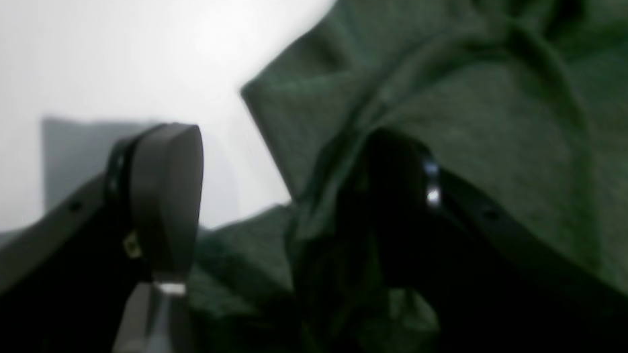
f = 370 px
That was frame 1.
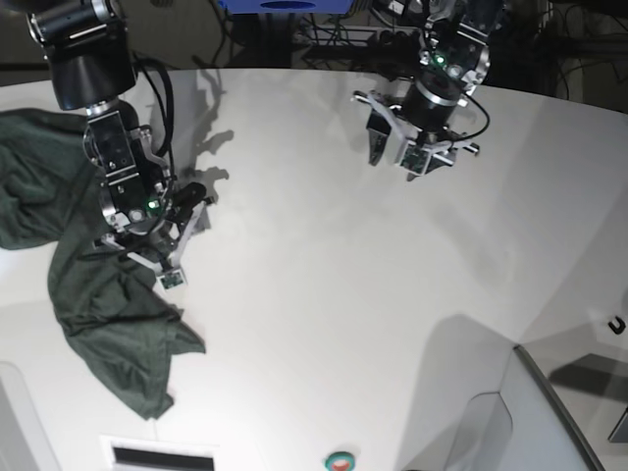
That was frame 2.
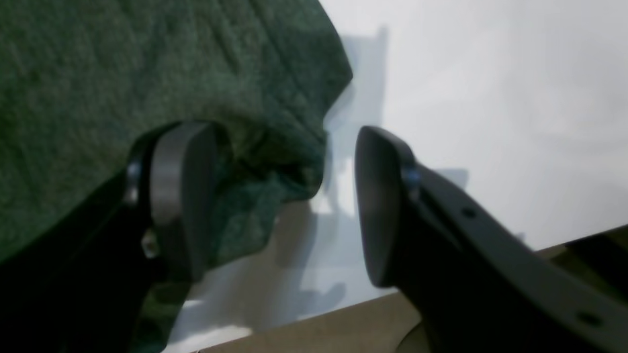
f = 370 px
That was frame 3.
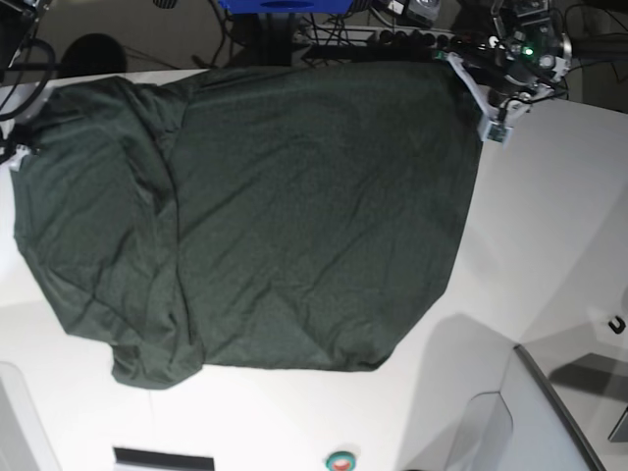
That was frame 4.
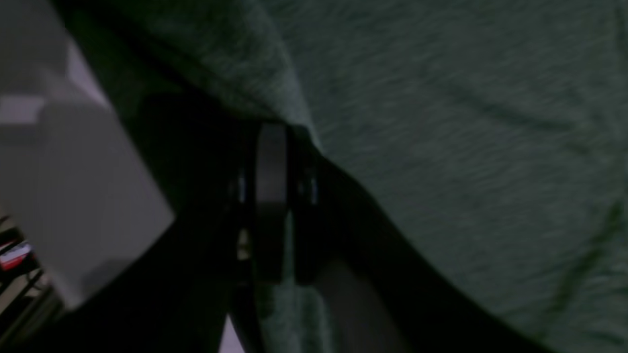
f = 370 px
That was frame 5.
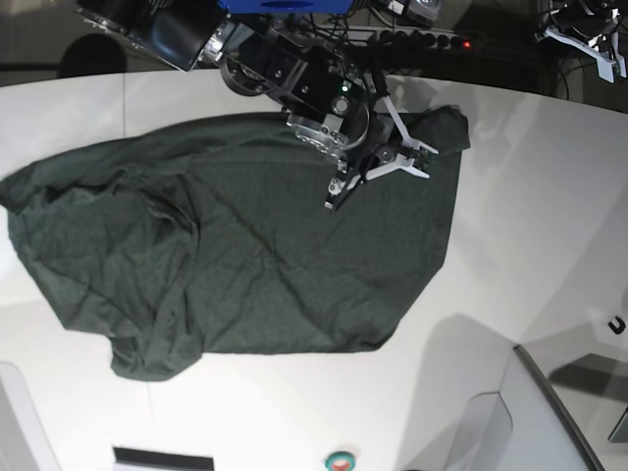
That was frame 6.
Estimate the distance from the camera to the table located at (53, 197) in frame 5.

about 0.128 meters

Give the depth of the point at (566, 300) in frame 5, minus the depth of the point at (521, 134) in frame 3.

0.070 meters

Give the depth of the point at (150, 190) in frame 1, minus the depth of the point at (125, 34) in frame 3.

-0.027 meters

